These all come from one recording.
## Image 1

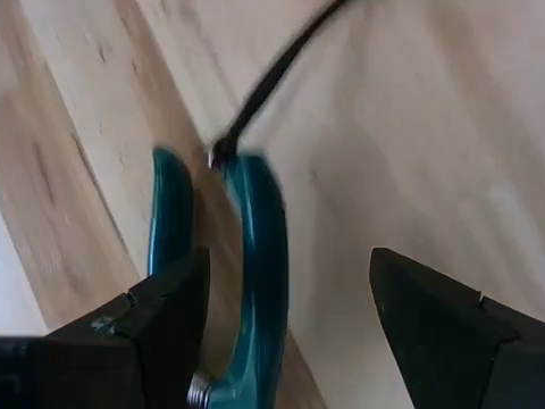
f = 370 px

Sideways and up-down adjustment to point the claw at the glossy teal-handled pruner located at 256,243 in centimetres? left by 1.1 / up by 0.6
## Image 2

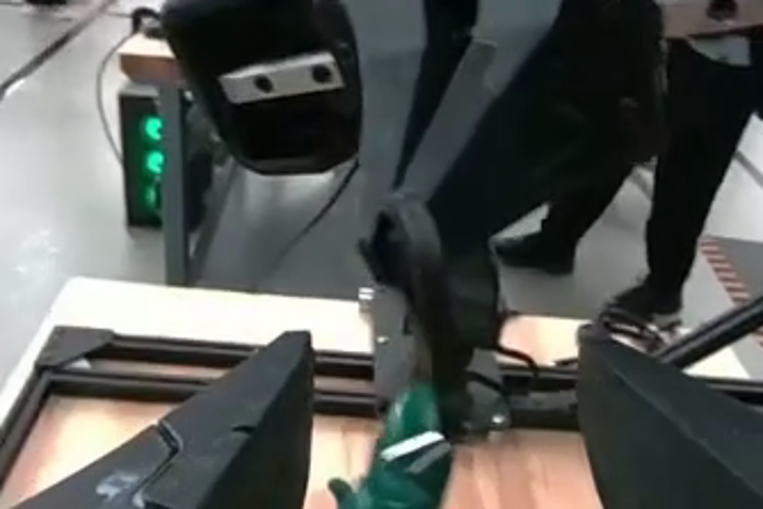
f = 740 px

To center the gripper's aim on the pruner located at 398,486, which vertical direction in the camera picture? down
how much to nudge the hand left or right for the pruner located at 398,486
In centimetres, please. left by 0.7
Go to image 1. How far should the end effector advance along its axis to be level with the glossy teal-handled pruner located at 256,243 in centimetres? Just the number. 0.7
